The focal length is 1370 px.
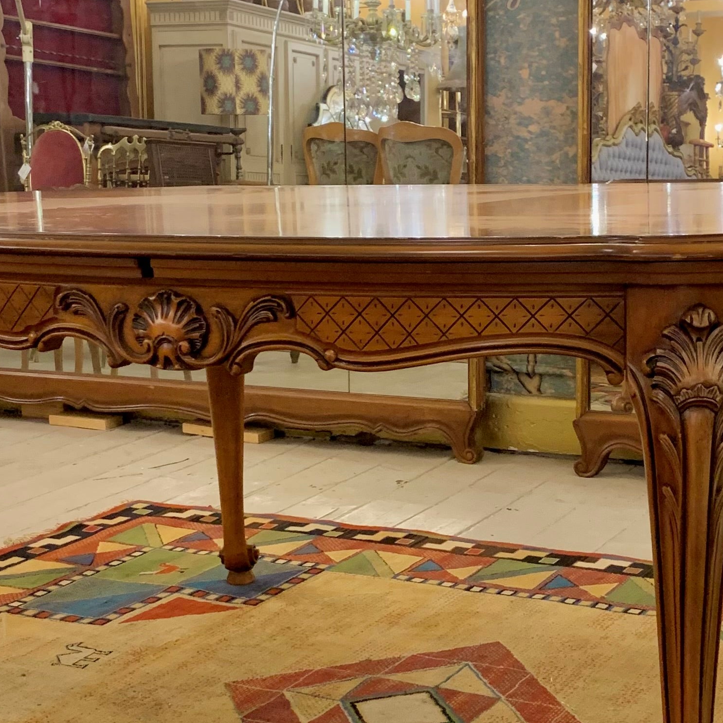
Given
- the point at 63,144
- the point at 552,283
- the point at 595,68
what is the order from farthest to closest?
the point at 63,144, the point at 595,68, the point at 552,283

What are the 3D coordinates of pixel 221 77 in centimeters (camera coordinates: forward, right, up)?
(426, -43, 88)

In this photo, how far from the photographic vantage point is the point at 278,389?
4250 millimetres

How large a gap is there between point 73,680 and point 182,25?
254cm

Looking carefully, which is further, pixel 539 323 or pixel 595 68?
pixel 595 68

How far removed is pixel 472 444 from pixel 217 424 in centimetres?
141

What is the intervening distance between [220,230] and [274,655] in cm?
106

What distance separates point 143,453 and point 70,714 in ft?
6.67

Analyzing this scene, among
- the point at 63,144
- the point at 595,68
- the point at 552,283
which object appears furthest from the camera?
the point at 63,144

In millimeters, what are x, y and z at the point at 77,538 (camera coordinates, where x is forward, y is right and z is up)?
(3194, -649, -407)

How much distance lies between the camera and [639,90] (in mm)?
3681

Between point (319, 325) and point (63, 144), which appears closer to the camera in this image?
point (319, 325)

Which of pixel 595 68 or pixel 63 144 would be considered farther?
pixel 63 144

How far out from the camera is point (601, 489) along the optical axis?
11.8 feet

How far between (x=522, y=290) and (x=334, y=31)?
2.83m

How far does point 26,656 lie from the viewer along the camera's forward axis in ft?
7.98

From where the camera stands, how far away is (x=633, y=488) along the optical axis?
3624 mm

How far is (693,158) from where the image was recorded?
3.61 m

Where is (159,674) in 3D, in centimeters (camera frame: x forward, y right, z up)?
(233, -34, -52)

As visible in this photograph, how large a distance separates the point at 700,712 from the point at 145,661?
4.02 ft

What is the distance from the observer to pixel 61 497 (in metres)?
3.63

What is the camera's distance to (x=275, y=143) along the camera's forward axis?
4194 mm

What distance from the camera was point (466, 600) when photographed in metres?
2.65
